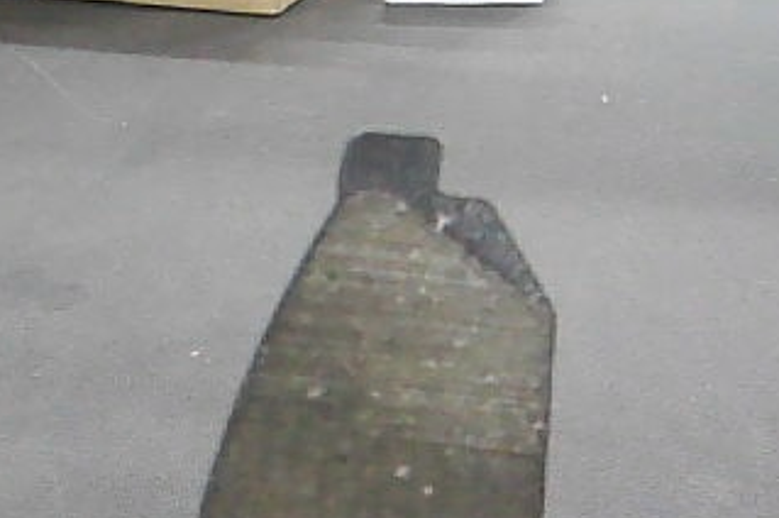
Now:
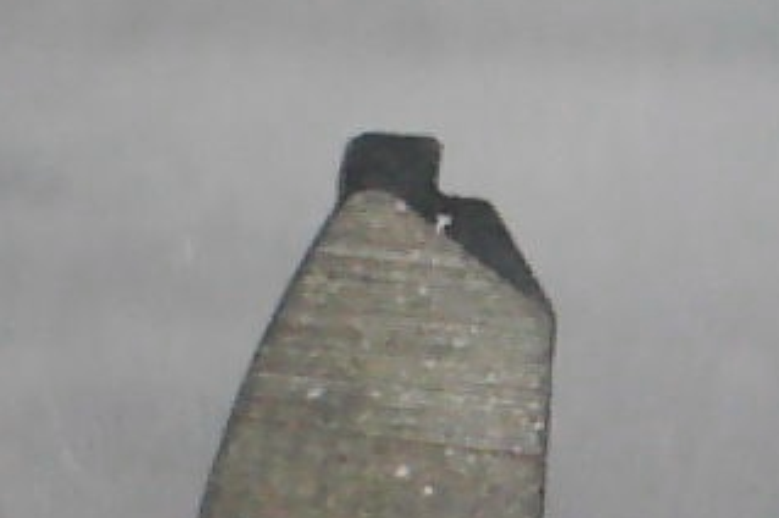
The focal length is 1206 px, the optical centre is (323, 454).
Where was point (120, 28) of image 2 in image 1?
[140, 147]
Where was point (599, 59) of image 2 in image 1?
[586, 199]
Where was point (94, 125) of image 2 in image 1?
[110, 235]
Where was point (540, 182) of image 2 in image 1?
hidden
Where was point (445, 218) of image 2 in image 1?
moved
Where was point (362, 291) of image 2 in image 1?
moved
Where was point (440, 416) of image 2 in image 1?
moved
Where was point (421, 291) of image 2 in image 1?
moved
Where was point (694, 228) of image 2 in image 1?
[670, 357]
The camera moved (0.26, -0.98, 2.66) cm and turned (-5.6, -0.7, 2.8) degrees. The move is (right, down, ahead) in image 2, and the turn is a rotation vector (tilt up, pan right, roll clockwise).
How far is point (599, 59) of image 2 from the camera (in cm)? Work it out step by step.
Same point in image 1: (586, 199)
Lens distortion: small
Without the rotation = (586, 199) rotated by (5.6, 0.7, -2.8) degrees = (593, 59)
Parallax in x = 593 - 599 = -6 px, too small to triangulate
Depth by eye ≈ 70.3 cm
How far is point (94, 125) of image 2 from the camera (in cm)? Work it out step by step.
Same point in image 1: (110, 235)
Lens distortion: small
Without the rotation = (110, 235) rotated by (5.6, 0.7, -2.8) degrees = (107, 122)
Parallax in x = 107 - 94 = 13 px
Pixels from centre = 107 - 323 = -216 px
Depth = (focal length × move right - pixels from centre × move ahead) / parallax = (1206 × 0.26 - (-216) × 2.66) / 13 = (313.56 - (-574.56)) / 13 = 888.12 / 13 = 68.3 cm
